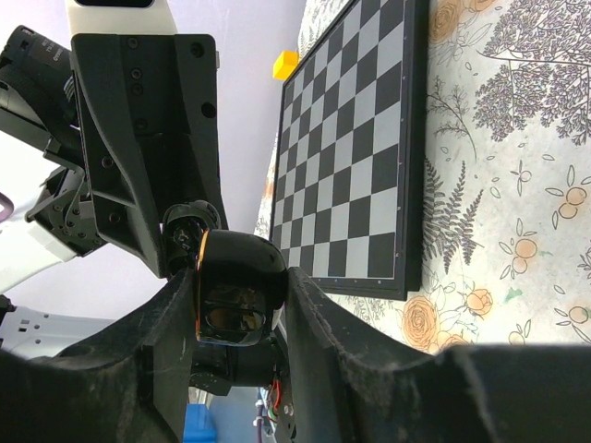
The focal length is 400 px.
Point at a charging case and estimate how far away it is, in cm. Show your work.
Pixel: (239, 281)
Opposite edges: (237, 345), (244, 234)
Apparent size = √((244 - 237)² + (345 - 234)²) = 111 px
True size ≈ 3.9 cm
Depth = focal length · true size / apparent size = 400 · 3.9 / 111 = 14.1 cm
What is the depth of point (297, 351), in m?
0.106
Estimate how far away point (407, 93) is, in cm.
31.2
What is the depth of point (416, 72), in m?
0.313
